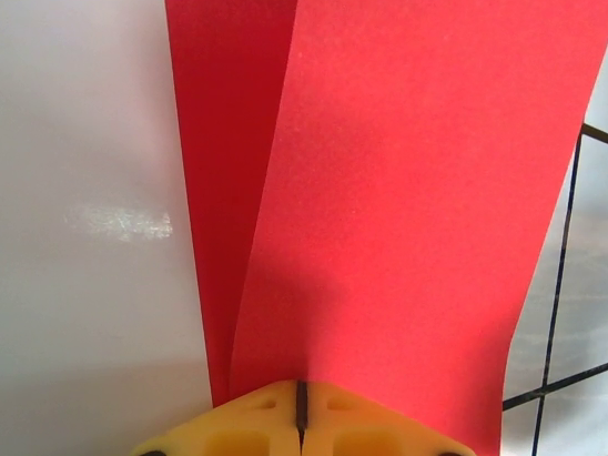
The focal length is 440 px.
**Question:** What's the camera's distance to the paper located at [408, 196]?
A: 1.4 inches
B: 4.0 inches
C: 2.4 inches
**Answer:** B: 4.0 inches

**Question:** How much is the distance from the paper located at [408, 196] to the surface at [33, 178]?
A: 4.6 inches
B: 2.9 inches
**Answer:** B: 2.9 inches

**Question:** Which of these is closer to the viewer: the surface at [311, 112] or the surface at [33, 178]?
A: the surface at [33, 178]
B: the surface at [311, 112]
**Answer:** A: the surface at [33, 178]

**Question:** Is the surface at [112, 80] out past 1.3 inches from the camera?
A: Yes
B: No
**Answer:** A: Yes

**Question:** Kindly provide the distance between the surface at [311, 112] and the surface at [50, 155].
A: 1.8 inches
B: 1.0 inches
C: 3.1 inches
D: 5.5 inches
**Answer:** A: 1.8 inches

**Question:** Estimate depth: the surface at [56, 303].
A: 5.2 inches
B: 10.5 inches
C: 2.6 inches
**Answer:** C: 2.6 inches

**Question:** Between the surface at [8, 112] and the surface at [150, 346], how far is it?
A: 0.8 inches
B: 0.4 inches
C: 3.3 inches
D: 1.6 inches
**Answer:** D: 1.6 inches

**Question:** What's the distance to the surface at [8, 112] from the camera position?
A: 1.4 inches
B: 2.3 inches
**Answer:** B: 2.3 inches

